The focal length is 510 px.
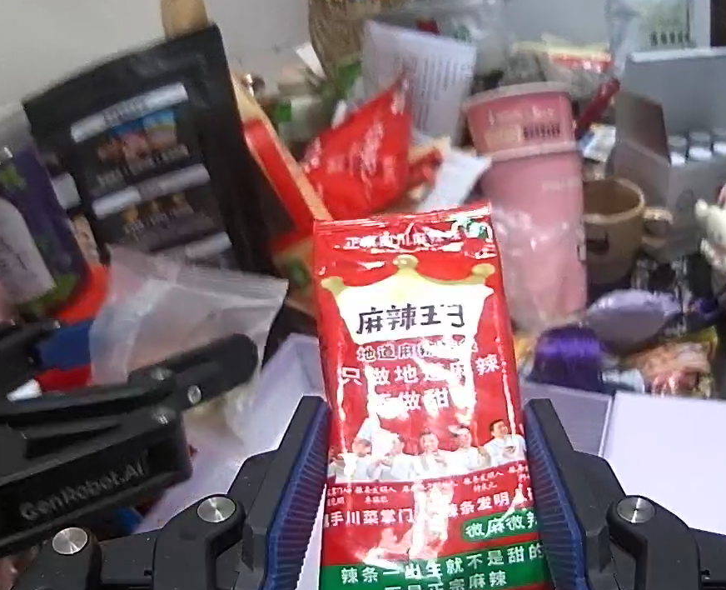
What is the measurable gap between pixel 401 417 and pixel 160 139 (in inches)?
10.35

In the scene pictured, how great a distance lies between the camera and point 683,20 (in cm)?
43.0

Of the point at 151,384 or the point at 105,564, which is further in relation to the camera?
the point at 151,384

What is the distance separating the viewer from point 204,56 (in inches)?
11.40

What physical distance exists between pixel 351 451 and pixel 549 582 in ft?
0.179

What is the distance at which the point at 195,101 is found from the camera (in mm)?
297

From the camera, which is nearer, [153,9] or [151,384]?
[151,384]

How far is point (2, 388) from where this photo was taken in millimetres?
156

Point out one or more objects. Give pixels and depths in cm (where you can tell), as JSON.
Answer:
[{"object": "clear packet", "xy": [171, 315]}, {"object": "red spicy-snack packet", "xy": [425, 415], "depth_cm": 11.9}]

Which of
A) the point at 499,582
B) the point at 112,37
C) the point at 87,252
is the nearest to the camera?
the point at 499,582

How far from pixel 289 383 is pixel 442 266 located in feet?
0.794

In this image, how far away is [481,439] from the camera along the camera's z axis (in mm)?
113

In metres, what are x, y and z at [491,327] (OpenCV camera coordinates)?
(0.034, 0.009, 0.133)

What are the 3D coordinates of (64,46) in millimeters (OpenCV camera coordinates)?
(-280, -218, 370)

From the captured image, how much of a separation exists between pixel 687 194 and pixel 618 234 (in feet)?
0.276

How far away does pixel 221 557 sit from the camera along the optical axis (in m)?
0.073

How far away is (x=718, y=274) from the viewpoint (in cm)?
32.9

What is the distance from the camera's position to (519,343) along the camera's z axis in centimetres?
30.8
